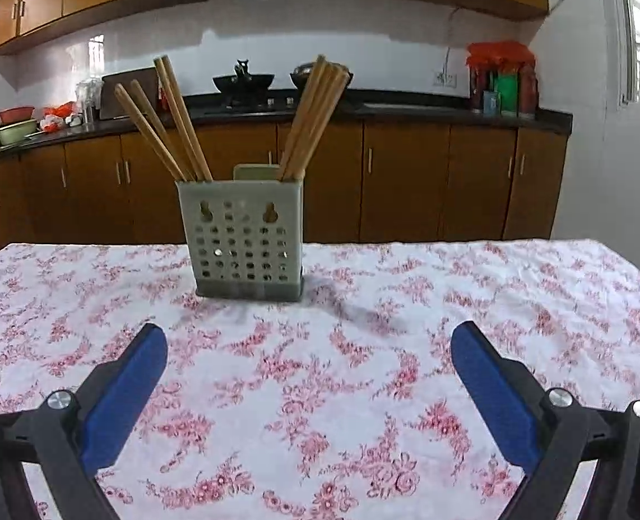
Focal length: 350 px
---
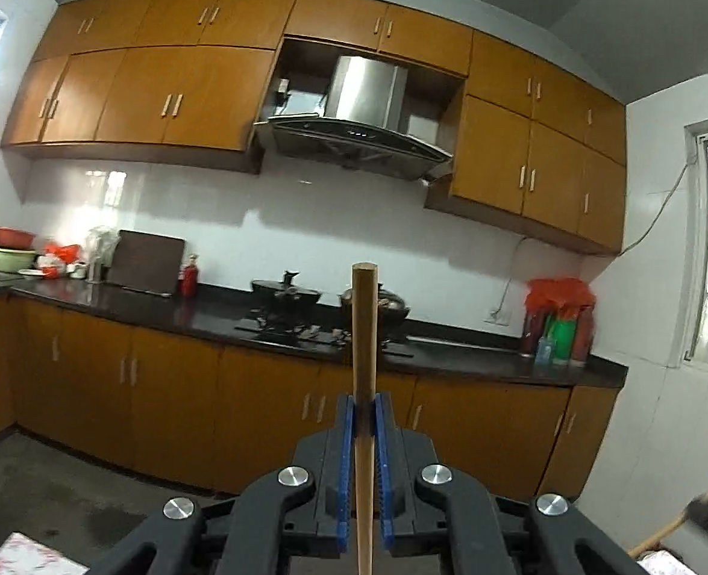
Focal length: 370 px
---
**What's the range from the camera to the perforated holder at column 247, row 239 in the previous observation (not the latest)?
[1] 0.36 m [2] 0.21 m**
1

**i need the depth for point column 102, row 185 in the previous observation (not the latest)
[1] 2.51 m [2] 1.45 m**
2

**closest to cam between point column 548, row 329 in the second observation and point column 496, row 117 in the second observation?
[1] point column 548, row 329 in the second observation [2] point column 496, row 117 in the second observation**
2

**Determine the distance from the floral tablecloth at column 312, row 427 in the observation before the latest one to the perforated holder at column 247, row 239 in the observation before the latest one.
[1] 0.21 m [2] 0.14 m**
1

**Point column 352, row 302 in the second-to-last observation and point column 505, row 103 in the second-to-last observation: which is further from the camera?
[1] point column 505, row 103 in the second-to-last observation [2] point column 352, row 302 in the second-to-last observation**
1

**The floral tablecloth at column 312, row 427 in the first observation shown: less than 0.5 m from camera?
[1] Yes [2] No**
1

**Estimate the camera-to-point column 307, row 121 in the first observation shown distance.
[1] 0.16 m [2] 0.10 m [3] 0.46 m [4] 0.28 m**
4

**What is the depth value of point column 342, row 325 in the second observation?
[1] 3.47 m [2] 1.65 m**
2

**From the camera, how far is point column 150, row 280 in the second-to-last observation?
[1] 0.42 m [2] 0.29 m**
1

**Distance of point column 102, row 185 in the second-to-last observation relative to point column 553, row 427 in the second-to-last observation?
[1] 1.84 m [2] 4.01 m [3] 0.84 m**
1

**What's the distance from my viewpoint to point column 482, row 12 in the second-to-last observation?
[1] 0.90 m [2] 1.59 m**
2

